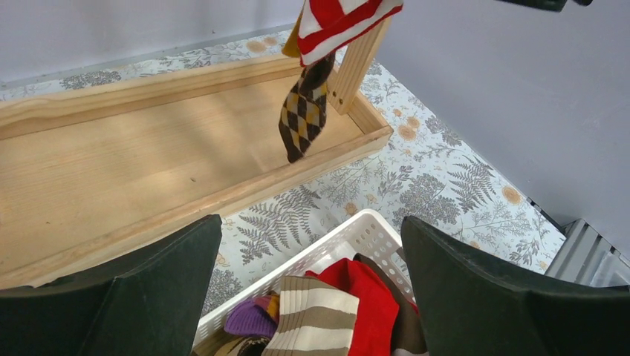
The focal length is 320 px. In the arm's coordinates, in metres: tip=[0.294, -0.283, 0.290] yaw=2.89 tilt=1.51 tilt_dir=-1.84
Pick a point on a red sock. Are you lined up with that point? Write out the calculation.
Red sock: at (348, 274)
Going straight down, the gripper lands at: (256, 322)
Error right in the picture ≈ 0.091 m
Error up in the picture ≈ 0.050 m
Picture right, in the arm's axes = (cos(yaw), sin(yaw)) = (cos(2.89), sin(2.89)) = (-0.969, 0.249)
Picture up, in the arm's axes = (-sin(yaw), cos(yaw)) = (-0.249, -0.969)
Move = error right · picture right + error up · picture up = 0.091 · (-0.969, 0.249) + 0.050 · (-0.249, -0.969) = (-0.101, -0.026) m
Target = tip + move = (0.294, -0.283) + (-0.101, -0.026) = (0.193, -0.309) m
Distance to move = √((-0.101)² + (-0.026)²) = 0.104 m
Lined up (within 0.02 m)? 0.104 ≥ 0.02, so no
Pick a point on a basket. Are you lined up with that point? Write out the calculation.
Basket: at (366, 236)
Going straight down, the gripper lands at: (256, 322)
Error right in the picture ≈ 0.134 m
Error up in the picture ≈ 0.120 m
Picture right, in the arm's axes = (cos(yaw), sin(yaw)) = (cos(2.89), sin(2.89)) = (-0.969, 0.249)
Picture up, in the arm's axes = (-sin(yaw), cos(yaw)) = (-0.249, -0.969)
Move = error right · picture right + error up · picture up = 0.134 · (-0.969, 0.249) + 0.120 · (-0.249, -0.969) = (-0.160, -0.083) m
Target = tip + move = (0.294, -0.283) + (-0.160, -0.083) = (0.134, -0.366) m
Distance to move = √((-0.160)² + (-0.083)²) = 0.180 m
Lined up (within 0.02 m)? 0.180 ≥ 0.02, so no
